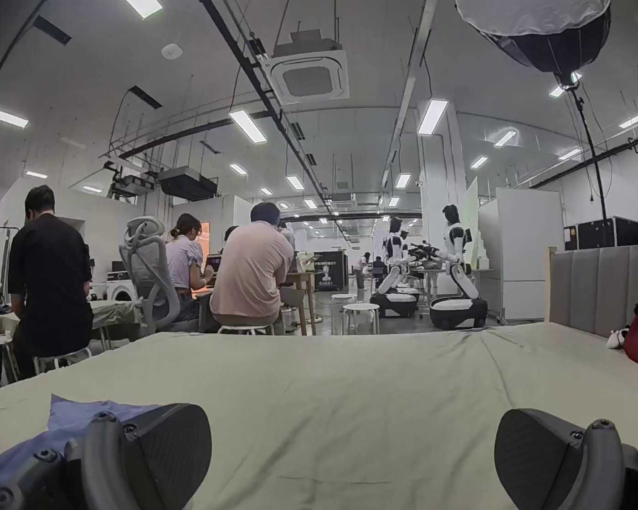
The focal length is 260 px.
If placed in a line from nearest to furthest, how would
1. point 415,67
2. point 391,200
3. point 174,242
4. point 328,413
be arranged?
point 328,413 < point 174,242 < point 415,67 < point 391,200

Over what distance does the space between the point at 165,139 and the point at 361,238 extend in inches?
231.87

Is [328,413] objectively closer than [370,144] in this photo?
Yes

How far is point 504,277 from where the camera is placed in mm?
2619

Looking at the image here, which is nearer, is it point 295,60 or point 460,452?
point 460,452

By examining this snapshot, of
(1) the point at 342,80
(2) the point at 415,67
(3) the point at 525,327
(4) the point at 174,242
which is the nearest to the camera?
(3) the point at 525,327

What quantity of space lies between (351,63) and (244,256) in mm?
5016

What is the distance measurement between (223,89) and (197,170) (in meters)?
2.726

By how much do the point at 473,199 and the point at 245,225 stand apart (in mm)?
3326

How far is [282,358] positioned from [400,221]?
3618 millimetres

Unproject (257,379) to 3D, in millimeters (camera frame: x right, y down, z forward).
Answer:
(-168, 316, 612)

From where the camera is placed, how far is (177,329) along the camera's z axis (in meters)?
1.568

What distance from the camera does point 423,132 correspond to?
4456mm

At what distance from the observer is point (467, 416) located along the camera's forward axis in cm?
35.4

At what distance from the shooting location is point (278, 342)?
3.252 feet

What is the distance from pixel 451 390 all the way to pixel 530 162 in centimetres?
864.5

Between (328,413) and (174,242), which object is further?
(174,242)

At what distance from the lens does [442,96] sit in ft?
16.863

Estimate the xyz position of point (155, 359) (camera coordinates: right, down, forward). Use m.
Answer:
(-0.588, 0.341, 0.753)

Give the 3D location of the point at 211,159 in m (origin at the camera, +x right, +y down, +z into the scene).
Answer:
(-3.228, -2.862, 7.092)

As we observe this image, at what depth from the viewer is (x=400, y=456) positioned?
28.2cm

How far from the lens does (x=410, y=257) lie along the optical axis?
361.3 centimetres

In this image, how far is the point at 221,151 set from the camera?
7.156 meters
